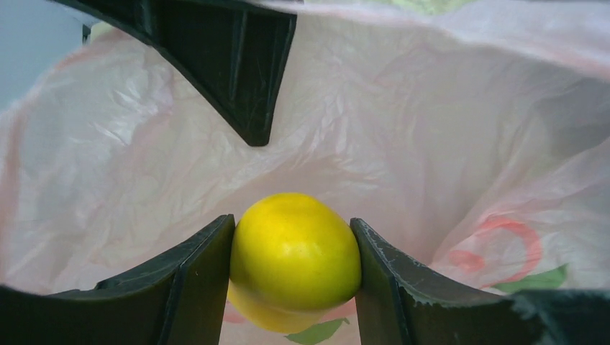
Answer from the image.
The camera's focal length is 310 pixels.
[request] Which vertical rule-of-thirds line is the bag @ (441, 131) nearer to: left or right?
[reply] Right
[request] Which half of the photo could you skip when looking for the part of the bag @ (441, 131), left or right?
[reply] Left
